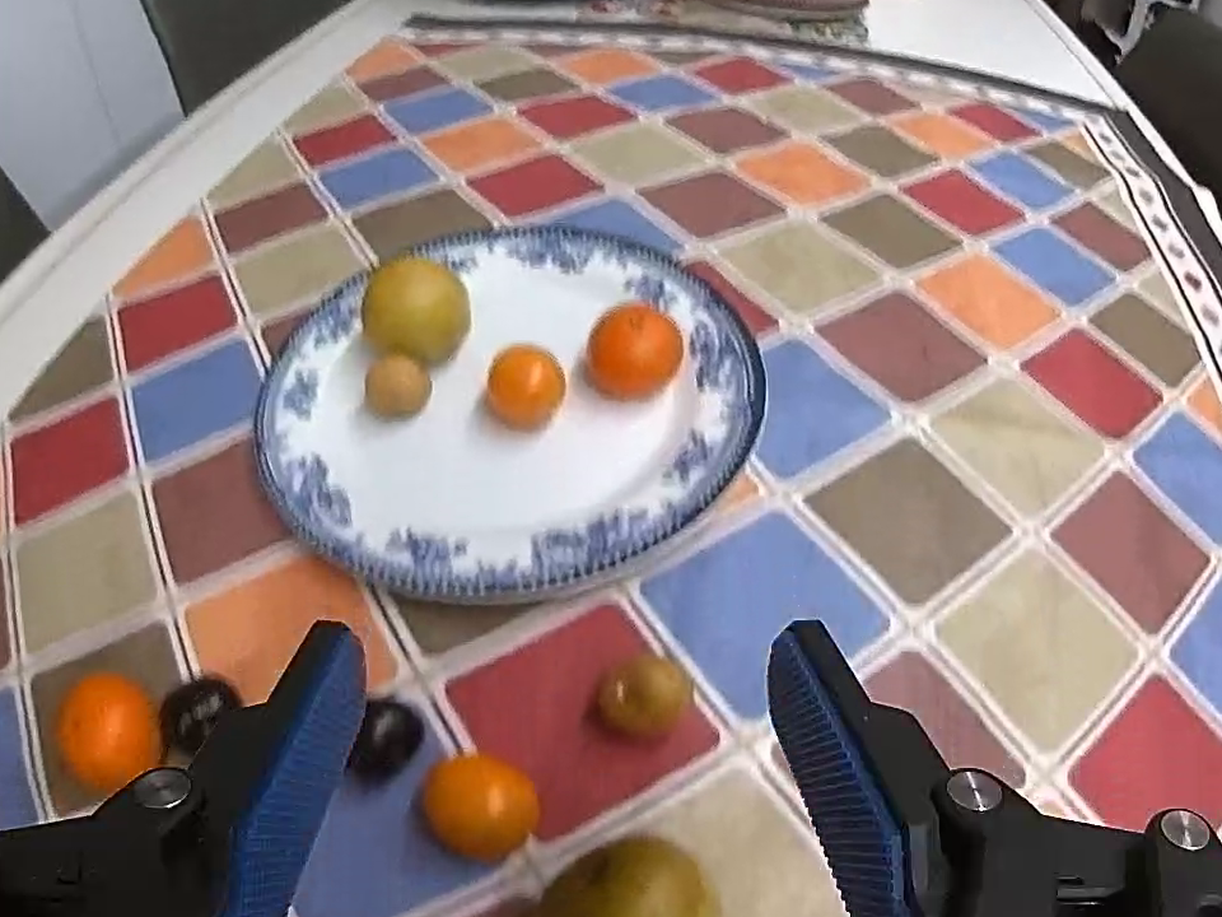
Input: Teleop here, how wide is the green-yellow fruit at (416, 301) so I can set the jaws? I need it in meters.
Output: To fit around the green-yellow fruit at (416, 301), the fingers should spread 0.048 meters.
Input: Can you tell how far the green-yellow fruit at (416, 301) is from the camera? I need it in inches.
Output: The green-yellow fruit at (416, 301) is at a depth of 12.9 inches.
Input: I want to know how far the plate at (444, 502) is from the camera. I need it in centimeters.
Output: The plate at (444, 502) lies at roughly 29.8 centimeters from the camera.
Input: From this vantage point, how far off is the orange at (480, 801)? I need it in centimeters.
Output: From the lens, the orange at (480, 801) is about 19.8 centimeters away.
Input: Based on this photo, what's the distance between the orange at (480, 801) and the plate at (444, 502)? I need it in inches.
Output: Straight-line distance, the orange at (480, 801) to the plate at (444, 502): 5.0 inches.
